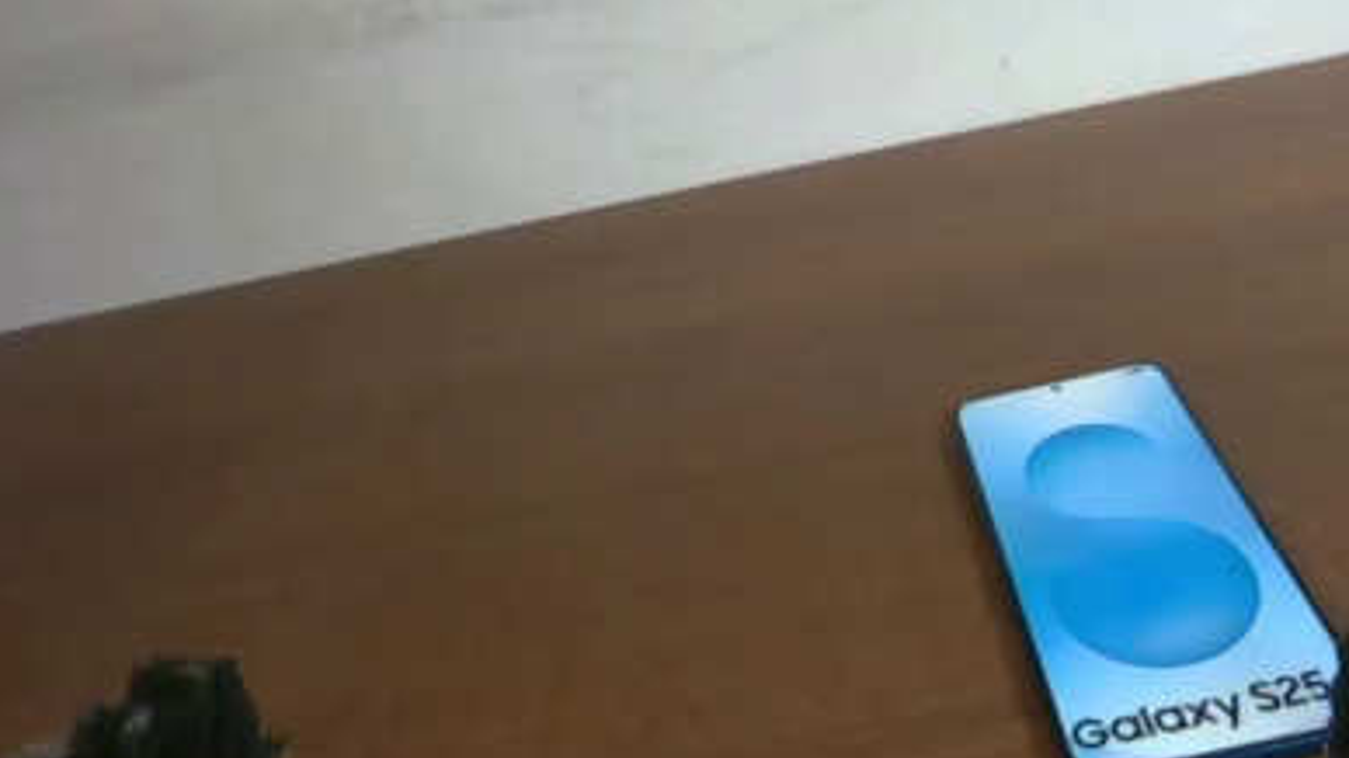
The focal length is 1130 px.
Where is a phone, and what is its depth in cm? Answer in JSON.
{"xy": [1183, 638], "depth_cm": 29.6}
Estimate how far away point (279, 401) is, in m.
0.518
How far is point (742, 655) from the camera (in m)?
0.331
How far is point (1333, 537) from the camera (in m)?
0.325
